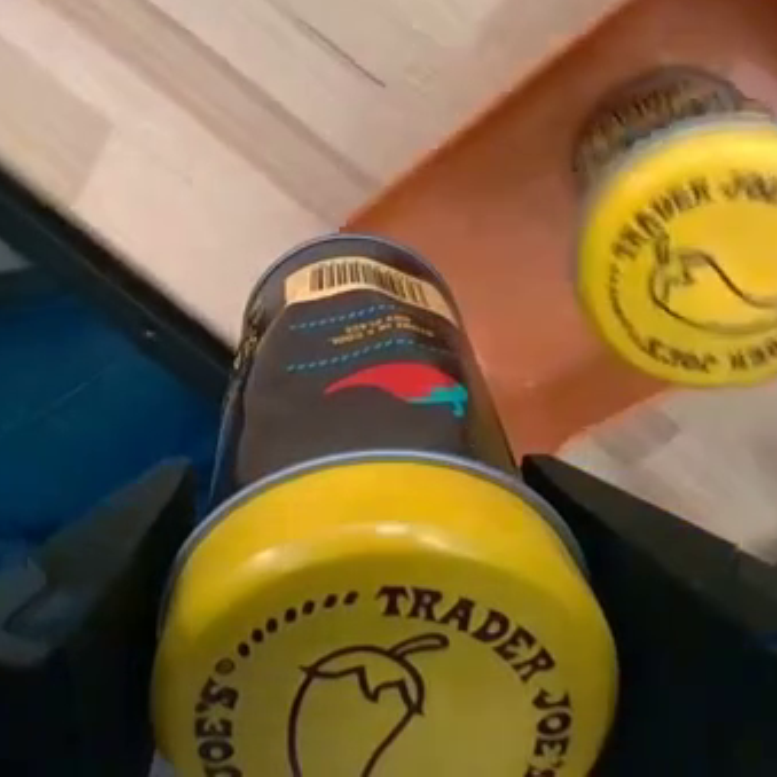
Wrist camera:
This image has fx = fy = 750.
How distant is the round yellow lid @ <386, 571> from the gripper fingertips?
Approximately 4.2 cm.
